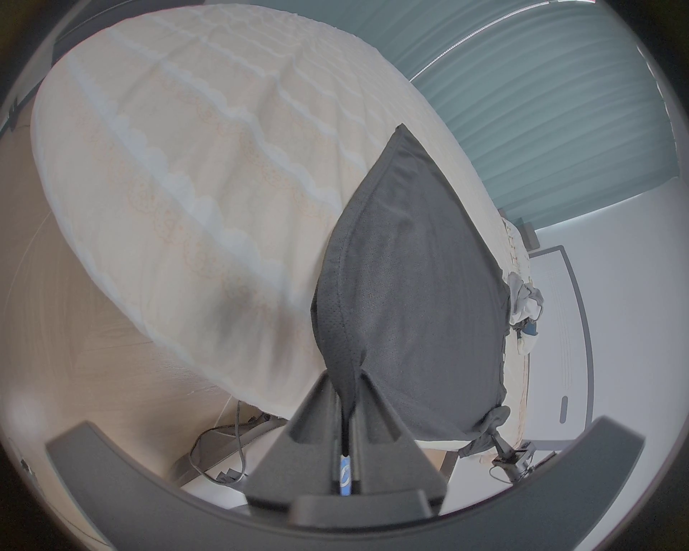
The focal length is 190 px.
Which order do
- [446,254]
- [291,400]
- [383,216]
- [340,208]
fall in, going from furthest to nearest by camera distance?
[446,254] > [383,216] > [340,208] > [291,400]

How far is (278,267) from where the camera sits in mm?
110

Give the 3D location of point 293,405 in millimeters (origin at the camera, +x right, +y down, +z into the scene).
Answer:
(-34, 89, 111)

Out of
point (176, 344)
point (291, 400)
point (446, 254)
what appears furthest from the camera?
point (446, 254)

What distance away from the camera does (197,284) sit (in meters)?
0.081

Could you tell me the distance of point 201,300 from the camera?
82 millimetres

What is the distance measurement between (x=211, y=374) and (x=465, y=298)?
31.8 centimetres

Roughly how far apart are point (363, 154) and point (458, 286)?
21.9 cm

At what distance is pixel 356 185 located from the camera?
16.8 cm

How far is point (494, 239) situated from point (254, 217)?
2.815 feet

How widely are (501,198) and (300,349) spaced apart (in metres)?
2.011

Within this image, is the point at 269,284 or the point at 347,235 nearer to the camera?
the point at 269,284

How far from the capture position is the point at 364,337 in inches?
5.09

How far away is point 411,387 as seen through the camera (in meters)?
0.153

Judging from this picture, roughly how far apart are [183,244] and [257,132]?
0.103 m

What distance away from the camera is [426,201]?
0.232 m

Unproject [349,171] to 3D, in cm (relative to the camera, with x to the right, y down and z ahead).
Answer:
(0.6, -10.2, 16.8)

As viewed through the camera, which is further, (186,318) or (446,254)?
(446,254)

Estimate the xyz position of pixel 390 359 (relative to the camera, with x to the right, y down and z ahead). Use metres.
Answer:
(0.038, 0.068, 0.141)

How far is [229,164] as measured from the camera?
9.9 cm

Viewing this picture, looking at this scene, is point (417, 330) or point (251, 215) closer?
point (251, 215)

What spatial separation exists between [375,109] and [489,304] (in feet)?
1.473

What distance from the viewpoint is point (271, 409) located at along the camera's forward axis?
0.106 m
